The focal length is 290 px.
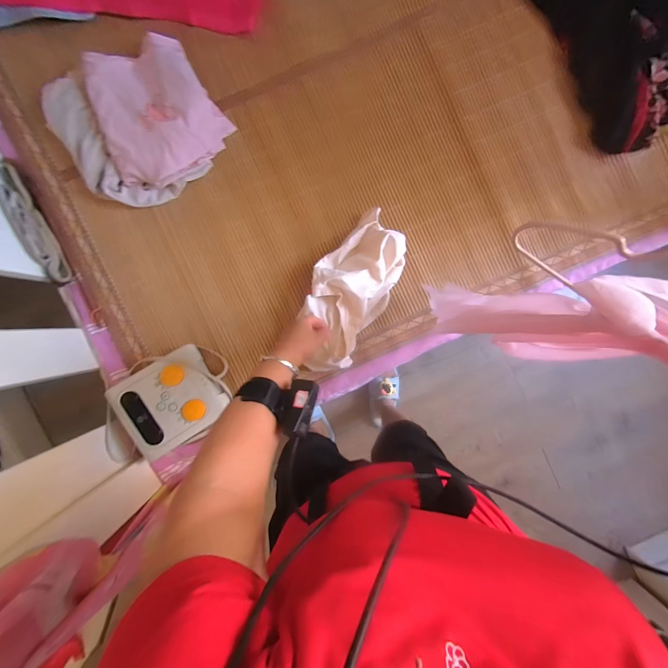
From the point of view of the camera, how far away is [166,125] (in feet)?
1.916

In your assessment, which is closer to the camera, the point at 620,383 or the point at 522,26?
the point at 522,26

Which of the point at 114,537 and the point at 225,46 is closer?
the point at 114,537

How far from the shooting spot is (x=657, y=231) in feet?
2.215

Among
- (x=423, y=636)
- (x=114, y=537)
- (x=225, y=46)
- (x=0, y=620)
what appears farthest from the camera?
(x=225, y=46)

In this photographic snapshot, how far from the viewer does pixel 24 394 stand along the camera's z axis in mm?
1103

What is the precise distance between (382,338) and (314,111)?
1.783 ft

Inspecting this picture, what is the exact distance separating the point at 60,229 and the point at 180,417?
0.500 meters

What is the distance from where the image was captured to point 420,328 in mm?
671

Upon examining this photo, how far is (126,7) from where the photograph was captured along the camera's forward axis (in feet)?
2.033

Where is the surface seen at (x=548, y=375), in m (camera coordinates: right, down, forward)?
(0.845, 0.162, 1.125)

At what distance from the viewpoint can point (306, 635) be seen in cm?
15.5

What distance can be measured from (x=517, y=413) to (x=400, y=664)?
124.6 cm

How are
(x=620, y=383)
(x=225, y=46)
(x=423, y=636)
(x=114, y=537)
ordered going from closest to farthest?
(x=423, y=636)
(x=114, y=537)
(x=225, y=46)
(x=620, y=383)

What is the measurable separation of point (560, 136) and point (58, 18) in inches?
44.49

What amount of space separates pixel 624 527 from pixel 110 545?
1.687 m

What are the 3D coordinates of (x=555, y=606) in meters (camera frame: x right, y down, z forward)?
(0.139, 0.171, 0.179)

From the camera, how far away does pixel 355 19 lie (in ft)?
2.147

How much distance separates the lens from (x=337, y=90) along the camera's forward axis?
0.649 metres

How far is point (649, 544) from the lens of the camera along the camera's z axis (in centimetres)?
109.6

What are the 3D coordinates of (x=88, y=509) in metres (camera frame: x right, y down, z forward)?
(-0.410, 0.293, 0.476)

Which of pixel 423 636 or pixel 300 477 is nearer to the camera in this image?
pixel 423 636

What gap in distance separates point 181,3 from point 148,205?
437mm
